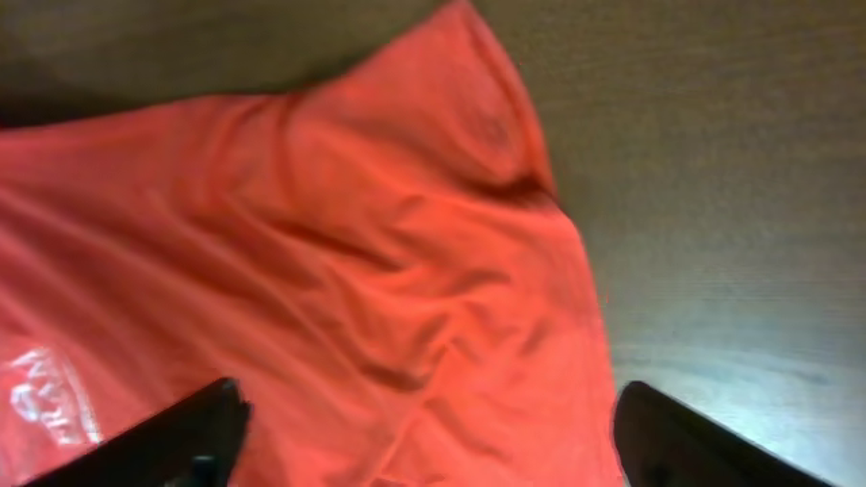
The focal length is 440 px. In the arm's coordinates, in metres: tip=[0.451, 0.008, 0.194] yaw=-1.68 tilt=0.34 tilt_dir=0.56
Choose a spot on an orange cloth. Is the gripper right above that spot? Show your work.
Orange cloth: pixel (338, 244)
Spot straight below the gripper: (495, 247)
Error right in the image ≈ -0.108 m
Error up in the image ≈ -0.002 m
Image right, in the arm's axes = (cos(yaw), sin(yaw)) = (cos(-1.68), sin(-1.68)) = (-0.109, -0.994)
Image up, in the arm's axes = (-sin(yaw), cos(yaw)) = (0.994, -0.109)
Move = error right × image right + error up × image up = -0.108 × (-0.109, -0.994) + (-0.002) × (0.994, -0.109) = (0.010, 0.108) m
Target = tip + move = (0.451, 0.008) + (0.010, 0.108) = (0.461, 0.116) m
Length of the move = √(0.010² + 0.108²) = 0.108 m
Lined up (within 0.02 m)? 0.108 ≥ 0.02, so no
